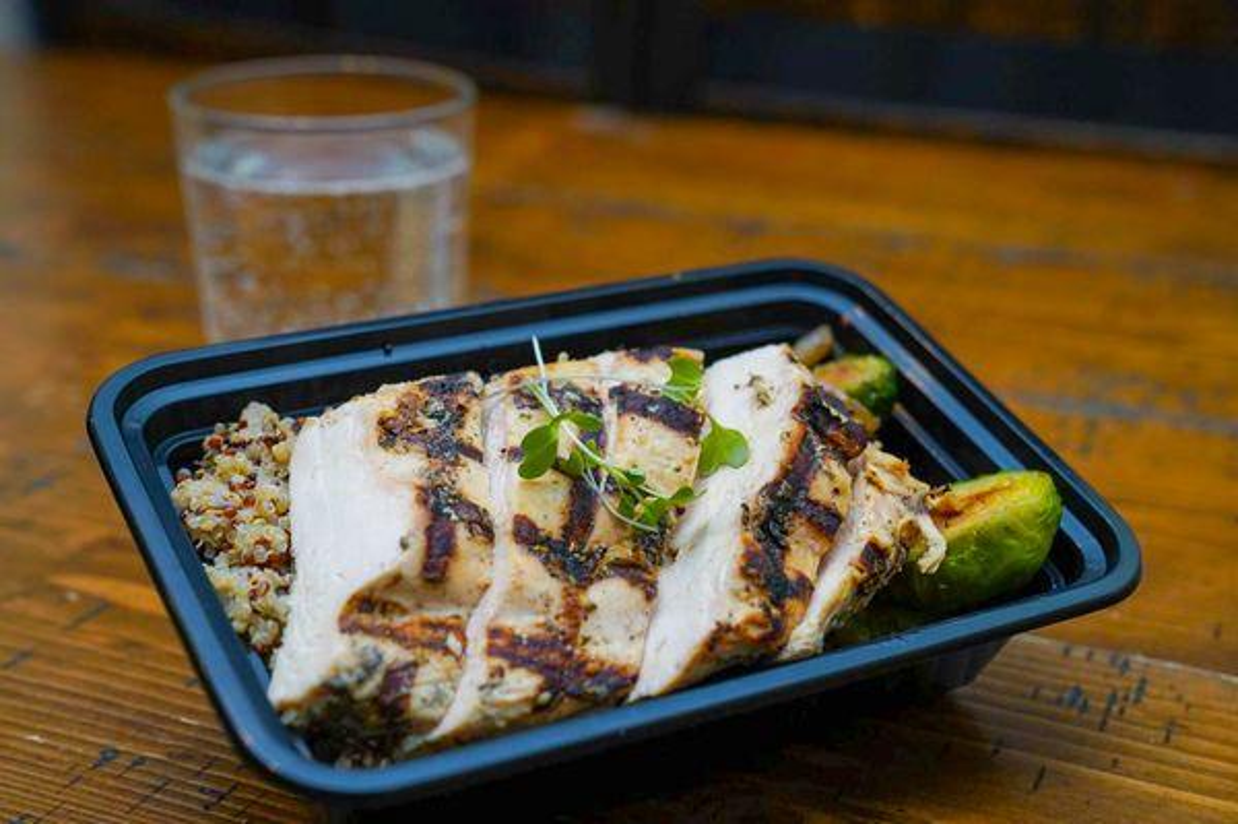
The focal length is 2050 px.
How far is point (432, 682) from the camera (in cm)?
38.0
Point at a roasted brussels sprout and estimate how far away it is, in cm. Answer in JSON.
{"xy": [985, 542], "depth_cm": 42.0}
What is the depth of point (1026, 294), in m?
0.677
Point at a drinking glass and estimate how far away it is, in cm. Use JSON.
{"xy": [324, 188], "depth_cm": 59.4}
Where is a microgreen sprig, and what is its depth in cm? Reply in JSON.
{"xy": [607, 473], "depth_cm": 41.4}
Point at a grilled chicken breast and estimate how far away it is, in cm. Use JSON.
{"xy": [568, 548], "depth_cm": 40.4}
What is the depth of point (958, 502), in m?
0.435
